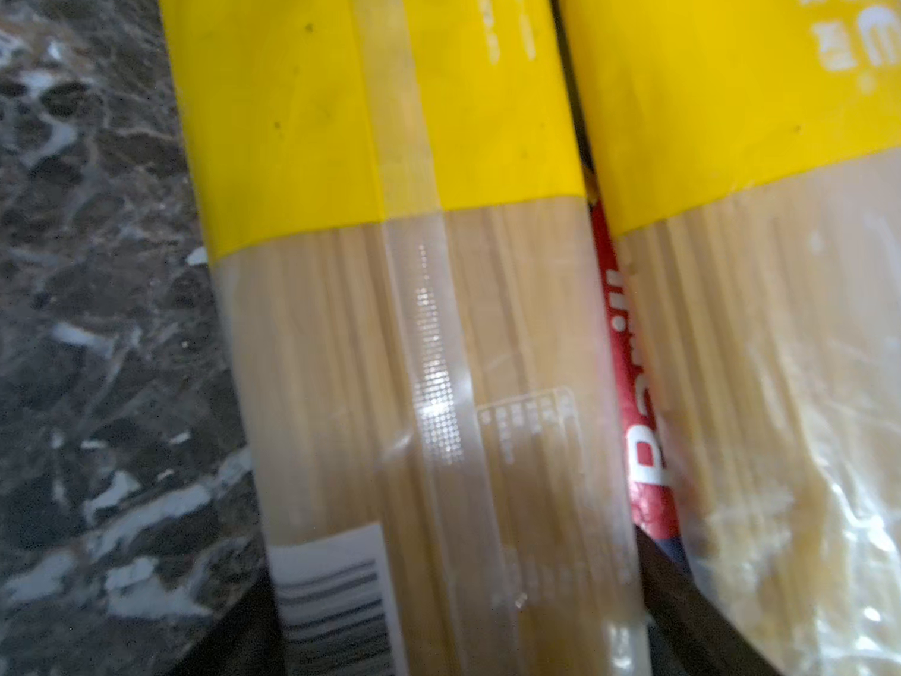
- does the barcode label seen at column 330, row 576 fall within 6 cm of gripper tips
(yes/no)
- yes
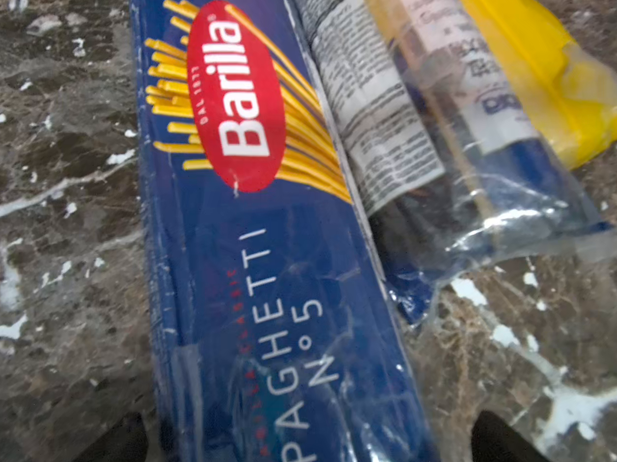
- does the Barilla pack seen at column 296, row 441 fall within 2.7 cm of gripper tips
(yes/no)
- yes
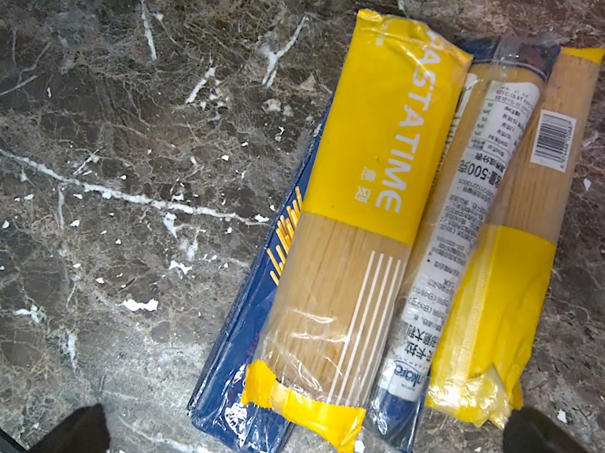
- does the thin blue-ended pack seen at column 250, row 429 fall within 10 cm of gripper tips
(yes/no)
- no
